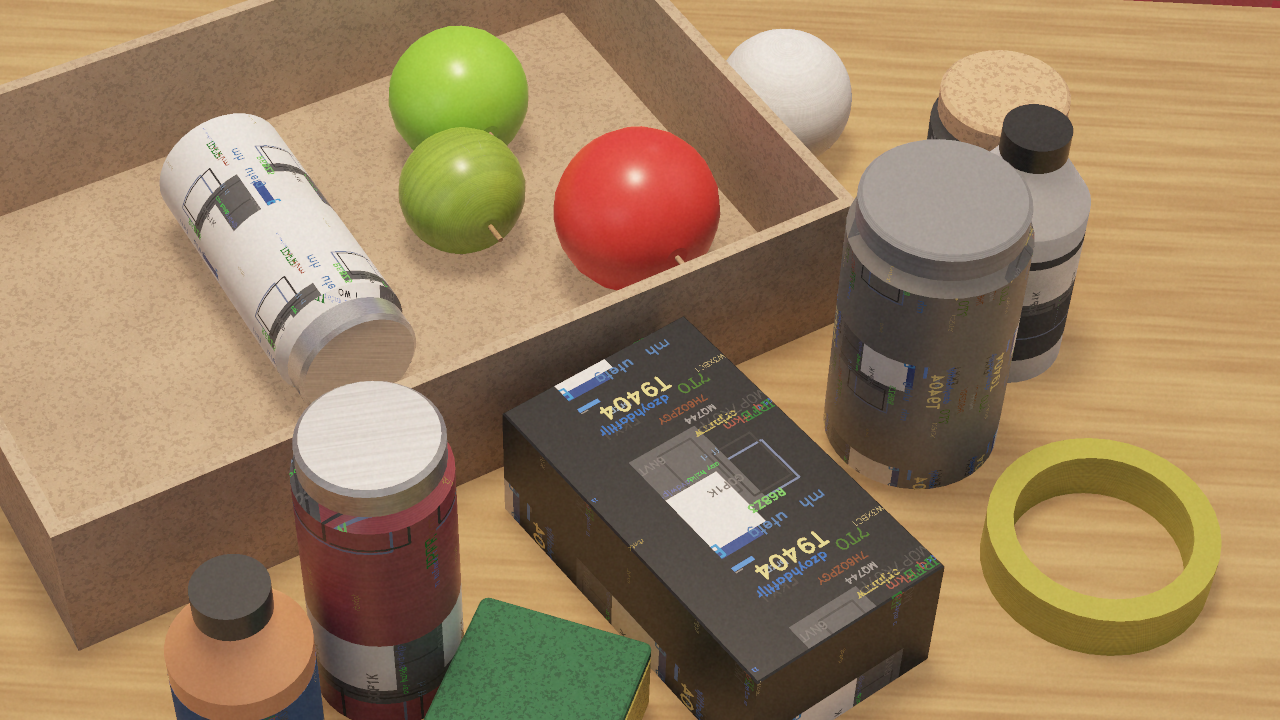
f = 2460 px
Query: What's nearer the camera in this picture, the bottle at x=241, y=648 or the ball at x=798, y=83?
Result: bottle
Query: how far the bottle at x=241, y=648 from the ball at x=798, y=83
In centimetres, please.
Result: 42.4
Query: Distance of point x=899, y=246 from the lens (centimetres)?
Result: 97.8
